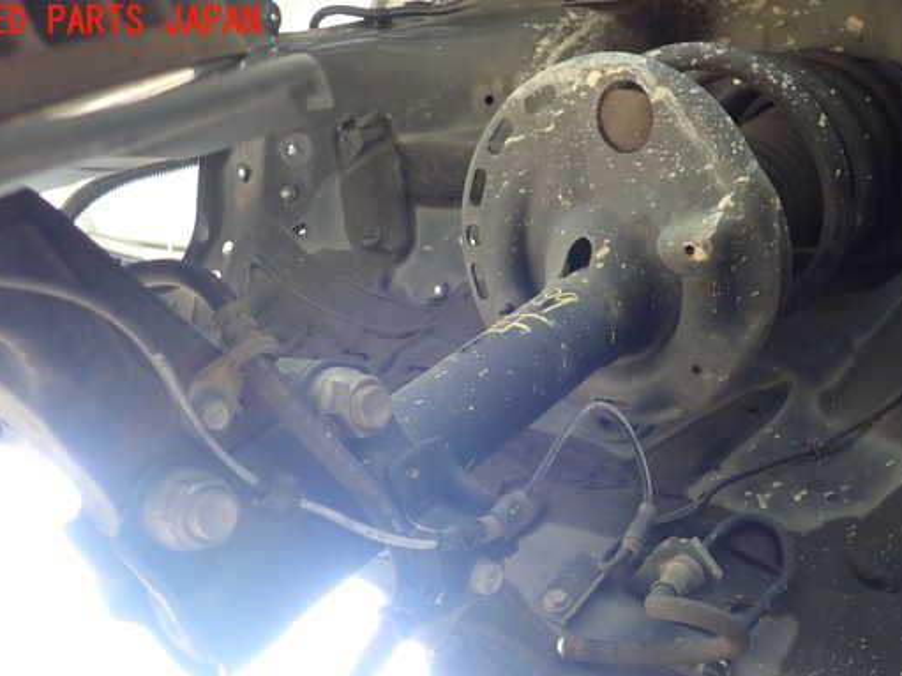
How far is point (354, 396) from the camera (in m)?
0.35
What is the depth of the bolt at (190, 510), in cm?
31.7
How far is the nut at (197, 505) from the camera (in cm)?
31.7
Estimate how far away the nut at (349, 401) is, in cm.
36.7
